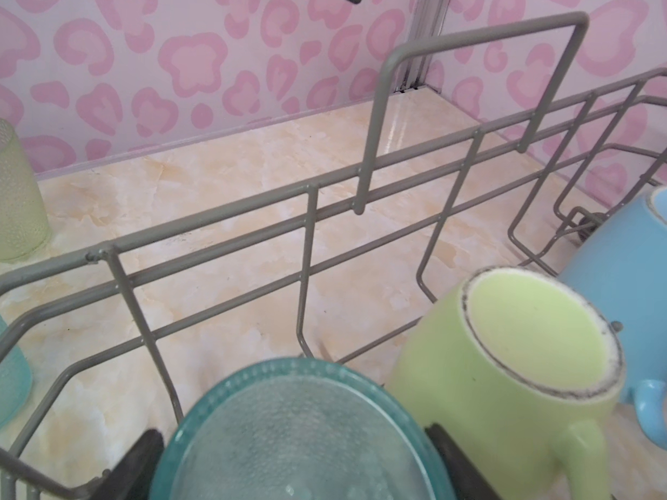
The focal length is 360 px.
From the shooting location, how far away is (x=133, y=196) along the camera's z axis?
1.182ft

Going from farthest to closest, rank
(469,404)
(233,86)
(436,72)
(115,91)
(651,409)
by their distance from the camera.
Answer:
1. (436,72)
2. (233,86)
3. (115,91)
4. (651,409)
5. (469,404)

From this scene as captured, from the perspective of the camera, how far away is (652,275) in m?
0.20

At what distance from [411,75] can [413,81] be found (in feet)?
0.04

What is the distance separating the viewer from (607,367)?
141 millimetres

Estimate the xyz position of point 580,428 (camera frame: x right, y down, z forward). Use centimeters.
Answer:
(7.8, 5.4, 12.8)

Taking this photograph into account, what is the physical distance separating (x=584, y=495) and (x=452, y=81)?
23.65 inches

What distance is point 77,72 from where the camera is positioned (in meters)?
0.39

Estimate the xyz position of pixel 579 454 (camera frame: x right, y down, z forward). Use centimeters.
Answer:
(7.7, 6.1, 12.7)

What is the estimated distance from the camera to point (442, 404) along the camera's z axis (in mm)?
147

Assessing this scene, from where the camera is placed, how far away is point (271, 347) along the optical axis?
0.916ft

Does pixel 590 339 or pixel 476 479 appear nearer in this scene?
pixel 476 479

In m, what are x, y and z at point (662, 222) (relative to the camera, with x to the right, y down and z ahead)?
(0.162, -0.013, 0.203)

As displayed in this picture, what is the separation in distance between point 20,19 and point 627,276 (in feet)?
1.77

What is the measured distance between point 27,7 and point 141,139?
177mm

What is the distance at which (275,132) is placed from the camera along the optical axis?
471mm

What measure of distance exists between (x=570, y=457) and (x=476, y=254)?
265 millimetres

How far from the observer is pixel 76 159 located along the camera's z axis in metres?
0.44

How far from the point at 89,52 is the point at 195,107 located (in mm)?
141

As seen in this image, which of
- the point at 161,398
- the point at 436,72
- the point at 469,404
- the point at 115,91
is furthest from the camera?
the point at 436,72

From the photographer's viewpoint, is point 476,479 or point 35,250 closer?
point 476,479

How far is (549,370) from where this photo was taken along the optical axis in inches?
5.46

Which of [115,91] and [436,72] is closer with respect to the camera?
[115,91]
